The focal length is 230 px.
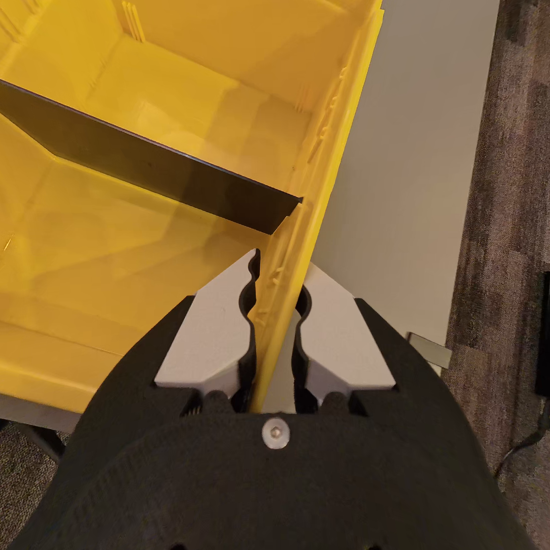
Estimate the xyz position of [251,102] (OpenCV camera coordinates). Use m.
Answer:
(-0.022, -0.161, 0.215)

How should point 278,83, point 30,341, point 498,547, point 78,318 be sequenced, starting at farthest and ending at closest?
point 278,83, point 78,318, point 30,341, point 498,547

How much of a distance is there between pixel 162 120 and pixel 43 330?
191 millimetres

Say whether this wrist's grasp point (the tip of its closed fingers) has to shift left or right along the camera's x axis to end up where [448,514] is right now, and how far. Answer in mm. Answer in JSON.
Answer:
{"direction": "right", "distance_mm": 29}

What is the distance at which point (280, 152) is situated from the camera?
21.4cm

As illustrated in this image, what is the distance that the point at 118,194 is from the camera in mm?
186

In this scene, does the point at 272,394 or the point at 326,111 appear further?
the point at 272,394

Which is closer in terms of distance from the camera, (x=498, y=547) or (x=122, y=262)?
(x=498, y=547)

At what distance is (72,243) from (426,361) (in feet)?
0.767

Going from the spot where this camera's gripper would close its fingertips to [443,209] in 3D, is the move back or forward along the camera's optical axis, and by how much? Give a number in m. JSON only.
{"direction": "forward", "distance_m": 0.084}

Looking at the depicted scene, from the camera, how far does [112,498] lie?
0.134 feet

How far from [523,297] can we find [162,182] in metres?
1.531

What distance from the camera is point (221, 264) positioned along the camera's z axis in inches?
7.56

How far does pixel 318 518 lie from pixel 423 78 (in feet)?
1.222

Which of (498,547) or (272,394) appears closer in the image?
(498,547)

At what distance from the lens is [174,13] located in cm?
18.0

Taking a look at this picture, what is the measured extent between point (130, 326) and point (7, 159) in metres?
0.135

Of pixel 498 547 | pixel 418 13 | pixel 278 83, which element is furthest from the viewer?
pixel 418 13

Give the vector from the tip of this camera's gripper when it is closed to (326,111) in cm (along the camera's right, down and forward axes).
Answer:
(3.4, -9.5, 0.2)

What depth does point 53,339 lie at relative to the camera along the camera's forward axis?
16.5 cm

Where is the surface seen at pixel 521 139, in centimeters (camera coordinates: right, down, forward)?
(126.9, -69.8, 118.7)

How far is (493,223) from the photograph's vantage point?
109.3 centimetres

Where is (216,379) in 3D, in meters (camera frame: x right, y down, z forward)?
(-0.016, 0.029, 0.065)

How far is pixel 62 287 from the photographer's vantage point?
0.567 ft

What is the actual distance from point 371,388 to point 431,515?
0.026 meters

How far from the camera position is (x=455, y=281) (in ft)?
3.357

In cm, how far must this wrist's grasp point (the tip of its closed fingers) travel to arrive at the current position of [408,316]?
14.9
